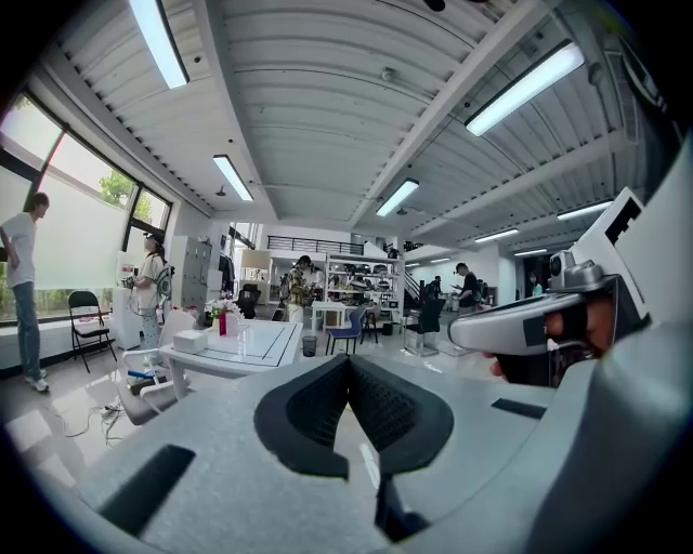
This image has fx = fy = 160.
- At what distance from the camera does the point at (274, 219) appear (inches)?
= 153.8
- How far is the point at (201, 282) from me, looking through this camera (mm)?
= 2971
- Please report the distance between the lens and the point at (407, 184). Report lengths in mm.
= 2013
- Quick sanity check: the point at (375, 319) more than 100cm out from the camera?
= Yes.
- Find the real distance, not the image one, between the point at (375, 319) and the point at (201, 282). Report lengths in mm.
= 3891
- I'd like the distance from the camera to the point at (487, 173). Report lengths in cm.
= 183.3
